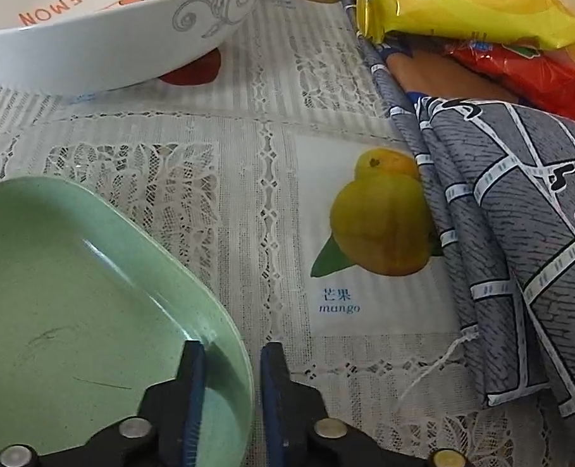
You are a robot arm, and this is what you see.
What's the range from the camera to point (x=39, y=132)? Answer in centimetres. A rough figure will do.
16
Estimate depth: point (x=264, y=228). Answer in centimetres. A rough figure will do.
16
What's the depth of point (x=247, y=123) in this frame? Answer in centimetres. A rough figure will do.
19
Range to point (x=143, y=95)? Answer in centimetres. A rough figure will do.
19
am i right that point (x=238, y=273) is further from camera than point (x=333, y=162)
No
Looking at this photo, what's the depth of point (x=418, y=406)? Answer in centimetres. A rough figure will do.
13
